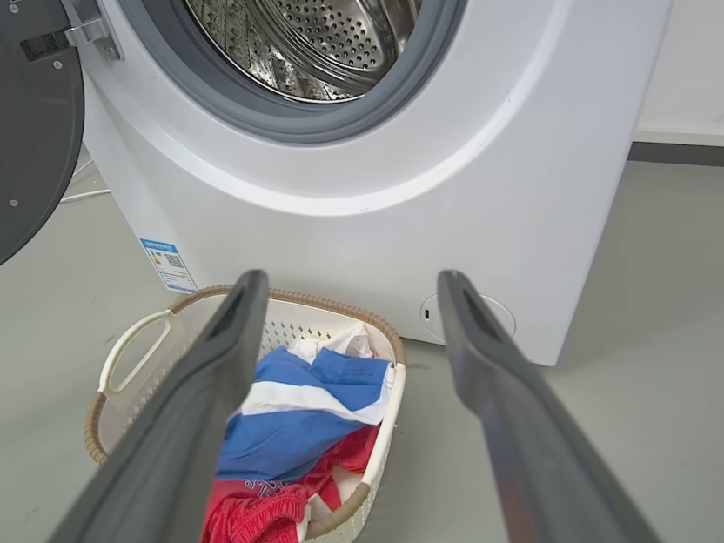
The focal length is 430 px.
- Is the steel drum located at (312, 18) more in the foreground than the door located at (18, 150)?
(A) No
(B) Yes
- A
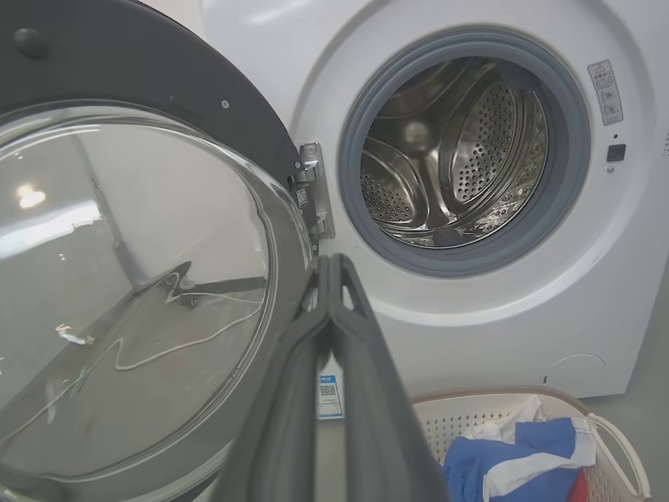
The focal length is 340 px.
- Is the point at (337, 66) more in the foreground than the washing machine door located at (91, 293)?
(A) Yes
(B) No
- B
